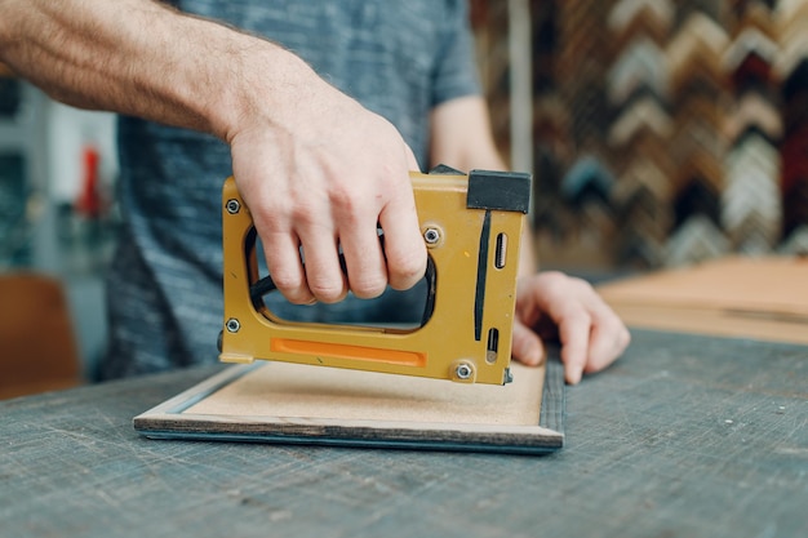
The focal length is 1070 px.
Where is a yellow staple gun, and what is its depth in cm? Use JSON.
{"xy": [452, 288], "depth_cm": 58.9}
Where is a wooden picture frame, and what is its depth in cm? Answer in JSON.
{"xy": [365, 409], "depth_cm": 59.0}
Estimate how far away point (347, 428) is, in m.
0.55
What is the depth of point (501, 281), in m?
0.59
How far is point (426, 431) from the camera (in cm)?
54.1
